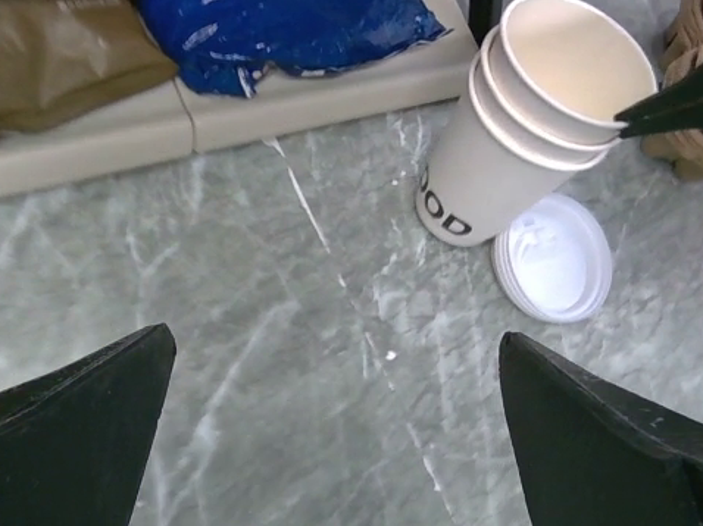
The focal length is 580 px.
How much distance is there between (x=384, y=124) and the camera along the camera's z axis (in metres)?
0.42

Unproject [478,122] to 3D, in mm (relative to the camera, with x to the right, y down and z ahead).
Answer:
(66, -73, 299)

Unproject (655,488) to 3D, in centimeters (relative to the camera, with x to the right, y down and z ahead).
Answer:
(3.8, 2.8, 7.1)

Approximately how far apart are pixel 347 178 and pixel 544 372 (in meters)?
0.29

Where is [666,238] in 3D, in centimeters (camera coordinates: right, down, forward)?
(26.8, -2.1, 48.5)

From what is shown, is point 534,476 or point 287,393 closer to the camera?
point 534,476

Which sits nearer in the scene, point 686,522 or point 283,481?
point 686,522

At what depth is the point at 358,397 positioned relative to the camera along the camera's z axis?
34.8 centimetres

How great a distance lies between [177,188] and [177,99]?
0.171ft

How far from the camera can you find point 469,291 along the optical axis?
1.309 ft

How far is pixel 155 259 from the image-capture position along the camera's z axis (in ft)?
1.08

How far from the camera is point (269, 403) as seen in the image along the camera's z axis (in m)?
0.33

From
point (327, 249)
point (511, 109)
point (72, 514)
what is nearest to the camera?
point (72, 514)

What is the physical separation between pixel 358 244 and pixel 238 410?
130mm

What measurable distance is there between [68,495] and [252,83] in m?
0.28

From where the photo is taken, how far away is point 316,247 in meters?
0.37

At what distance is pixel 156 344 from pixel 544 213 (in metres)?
0.34

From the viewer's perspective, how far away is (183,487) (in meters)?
0.30

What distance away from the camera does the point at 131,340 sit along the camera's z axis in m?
0.13

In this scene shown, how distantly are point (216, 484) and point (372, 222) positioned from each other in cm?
18.9

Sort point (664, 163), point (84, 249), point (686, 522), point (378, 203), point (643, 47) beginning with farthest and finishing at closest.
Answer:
point (643, 47) > point (664, 163) > point (378, 203) > point (84, 249) > point (686, 522)

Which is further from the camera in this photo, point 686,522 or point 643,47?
point 643,47

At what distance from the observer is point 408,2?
1.205 ft
